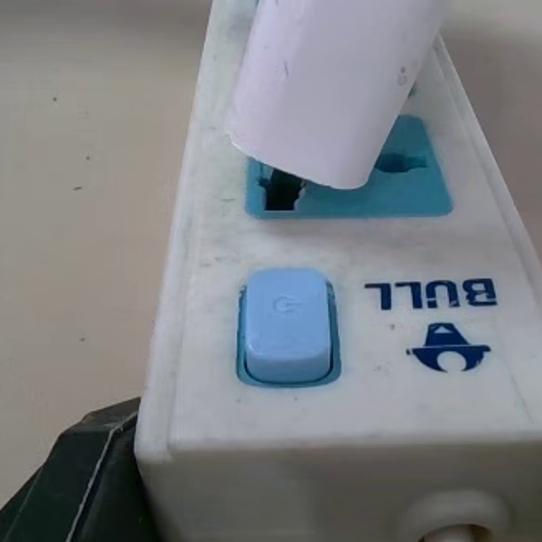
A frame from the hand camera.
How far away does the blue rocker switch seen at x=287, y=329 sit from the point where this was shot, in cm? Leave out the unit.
8.0
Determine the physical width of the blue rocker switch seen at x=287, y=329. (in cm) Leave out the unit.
1.1
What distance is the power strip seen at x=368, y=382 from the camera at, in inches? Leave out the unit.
3.1
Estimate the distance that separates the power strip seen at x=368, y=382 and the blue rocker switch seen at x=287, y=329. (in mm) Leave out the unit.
12
